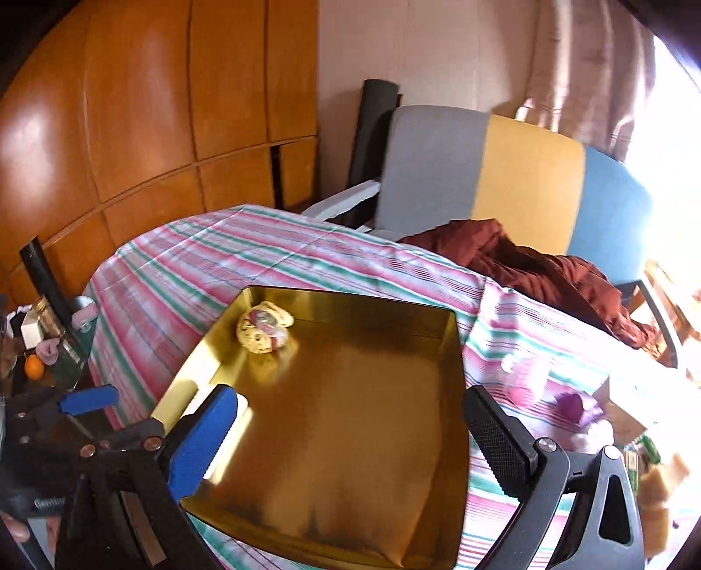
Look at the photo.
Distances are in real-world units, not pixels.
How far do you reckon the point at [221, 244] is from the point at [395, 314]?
0.451 m.

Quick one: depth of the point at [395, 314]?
0.327 m.

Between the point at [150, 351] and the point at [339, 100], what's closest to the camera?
The point at [150, 351].

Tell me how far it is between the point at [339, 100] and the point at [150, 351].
1.385 m.

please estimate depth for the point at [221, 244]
0.564 m.

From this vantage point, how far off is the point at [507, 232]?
0.800 m.

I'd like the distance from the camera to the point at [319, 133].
1.251 m.

